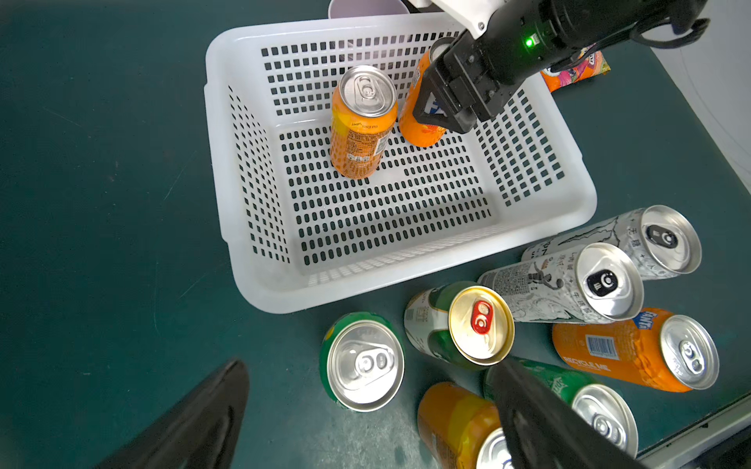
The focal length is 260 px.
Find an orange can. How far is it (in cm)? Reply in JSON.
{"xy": [655, 350], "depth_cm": 21.9}
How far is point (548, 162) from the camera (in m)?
0.294
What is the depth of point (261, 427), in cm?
25.8
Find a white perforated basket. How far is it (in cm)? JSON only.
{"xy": [327, 237], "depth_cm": 31.9}
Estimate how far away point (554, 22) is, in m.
0.164
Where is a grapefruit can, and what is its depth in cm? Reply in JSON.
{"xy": [460, 428], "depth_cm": 19.9}
